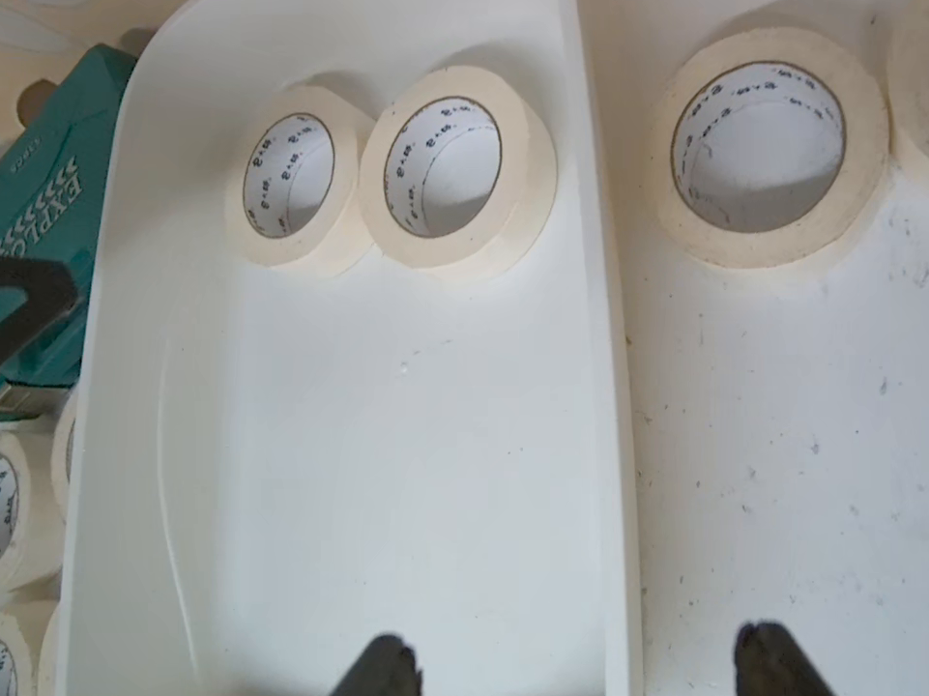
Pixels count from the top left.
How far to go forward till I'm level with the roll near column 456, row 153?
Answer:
Roughly 13.7 inches ahead of the tips.
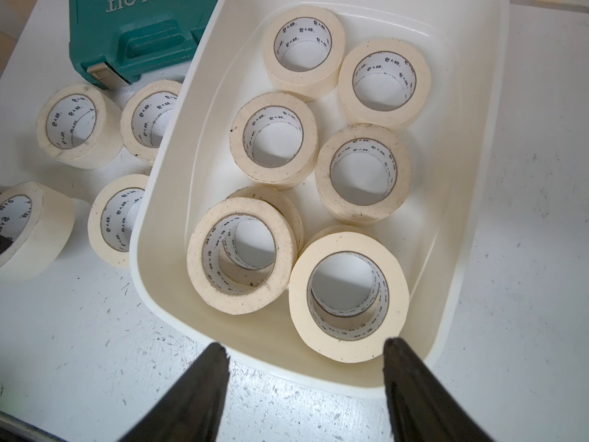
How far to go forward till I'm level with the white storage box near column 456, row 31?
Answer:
Roughly 13.4 inches ahead of the tips.
